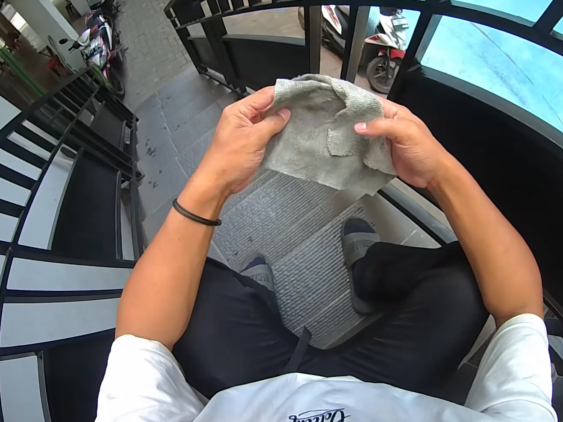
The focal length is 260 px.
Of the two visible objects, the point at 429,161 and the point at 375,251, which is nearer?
the point at 429,161

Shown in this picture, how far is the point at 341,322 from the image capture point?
73.7 cm

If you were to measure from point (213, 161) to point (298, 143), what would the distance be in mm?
97

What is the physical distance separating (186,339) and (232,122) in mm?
285

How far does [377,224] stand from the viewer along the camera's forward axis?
790 millimetres

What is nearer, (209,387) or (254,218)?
(209,387)

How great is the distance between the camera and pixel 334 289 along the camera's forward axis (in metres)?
0.768

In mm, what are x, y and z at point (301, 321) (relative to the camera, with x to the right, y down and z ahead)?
(59, 337, 750)

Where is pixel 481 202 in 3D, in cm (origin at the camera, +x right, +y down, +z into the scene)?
(22.2, -0.8, 23.2)

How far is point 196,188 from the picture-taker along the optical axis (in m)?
0.259

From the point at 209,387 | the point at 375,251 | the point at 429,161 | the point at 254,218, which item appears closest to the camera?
the point at 429,161

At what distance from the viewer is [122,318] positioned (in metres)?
0.253

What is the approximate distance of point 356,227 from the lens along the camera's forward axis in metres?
0.773

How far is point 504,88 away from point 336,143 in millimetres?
2534

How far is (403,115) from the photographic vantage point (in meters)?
0.255

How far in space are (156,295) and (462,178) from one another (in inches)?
14.17

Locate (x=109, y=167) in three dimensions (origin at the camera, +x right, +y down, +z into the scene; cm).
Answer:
(-89.6, -21.8, 114.3)

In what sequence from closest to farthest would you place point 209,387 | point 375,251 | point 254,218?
point 209,387 < point 375,251 < point 254,218

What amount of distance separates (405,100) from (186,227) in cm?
38.7

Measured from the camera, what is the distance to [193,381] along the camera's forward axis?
31.5cm

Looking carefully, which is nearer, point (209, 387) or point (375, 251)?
point (209, 387)

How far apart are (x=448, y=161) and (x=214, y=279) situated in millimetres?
328

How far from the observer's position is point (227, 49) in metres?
1.060
